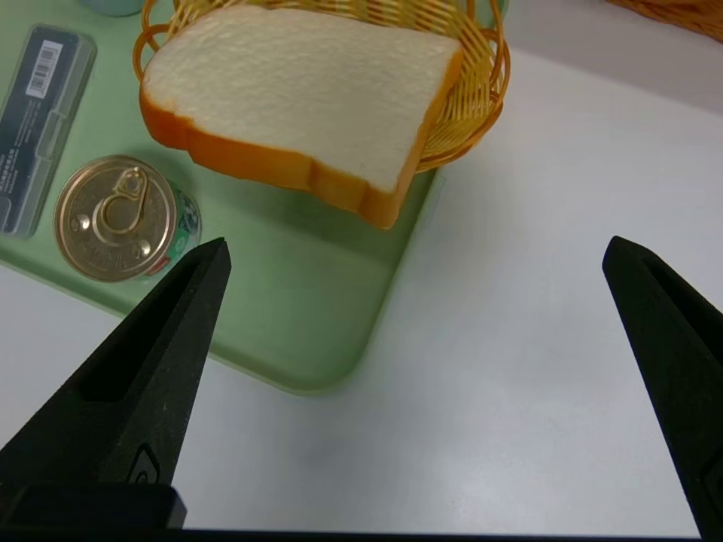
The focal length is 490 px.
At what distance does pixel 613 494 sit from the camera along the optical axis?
0.246 meters

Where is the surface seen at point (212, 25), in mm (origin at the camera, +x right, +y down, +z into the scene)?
(-73, -120, 240)

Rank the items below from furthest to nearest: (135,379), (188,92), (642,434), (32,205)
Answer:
(32,205)
(642,434)
(188,92)
(135,379)

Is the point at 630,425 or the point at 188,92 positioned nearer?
the point at 188,92

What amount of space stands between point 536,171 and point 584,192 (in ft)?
0.092

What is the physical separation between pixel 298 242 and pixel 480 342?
4.52 inches

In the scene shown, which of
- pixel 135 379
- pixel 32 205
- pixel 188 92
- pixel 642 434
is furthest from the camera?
pixel 32 205

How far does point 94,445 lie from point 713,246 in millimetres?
294

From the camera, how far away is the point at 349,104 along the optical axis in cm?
20.8

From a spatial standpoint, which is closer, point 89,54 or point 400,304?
point 400,304

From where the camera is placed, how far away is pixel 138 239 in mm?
252

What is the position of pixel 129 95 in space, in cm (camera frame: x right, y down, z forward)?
(-13.9, -10.6, 29.7)

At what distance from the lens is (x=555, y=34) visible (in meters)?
0.274

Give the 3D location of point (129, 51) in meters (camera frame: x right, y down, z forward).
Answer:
(-0.141, -0.134, 0.300)

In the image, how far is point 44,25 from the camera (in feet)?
0.960

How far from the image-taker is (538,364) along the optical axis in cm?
25.7

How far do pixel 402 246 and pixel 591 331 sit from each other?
0.110 meters

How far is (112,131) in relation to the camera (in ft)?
0.971

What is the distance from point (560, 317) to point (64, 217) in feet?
0.873

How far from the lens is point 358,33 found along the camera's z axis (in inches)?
9.31

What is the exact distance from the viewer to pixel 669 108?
0.263 meters

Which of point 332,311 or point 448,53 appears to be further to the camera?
point 332,311

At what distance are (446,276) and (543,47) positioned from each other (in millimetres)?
142
